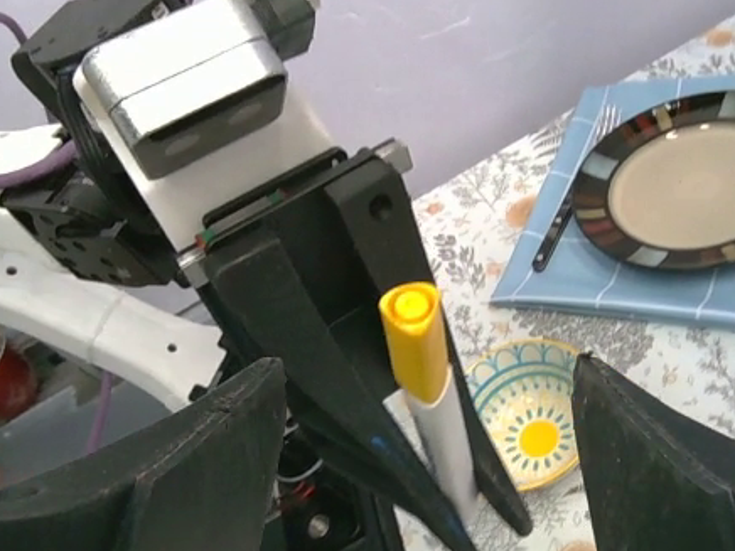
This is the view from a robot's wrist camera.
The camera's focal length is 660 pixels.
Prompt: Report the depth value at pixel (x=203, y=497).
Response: About 3.9 inches.

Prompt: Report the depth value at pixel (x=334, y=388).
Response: About 7.9 inches.

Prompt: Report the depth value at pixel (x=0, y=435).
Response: About 35.3 inches.

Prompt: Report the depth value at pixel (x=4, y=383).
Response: About 34.6 inches.

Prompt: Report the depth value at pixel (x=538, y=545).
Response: About 17.9 inches.

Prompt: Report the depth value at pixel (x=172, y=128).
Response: About 6.3 inches.

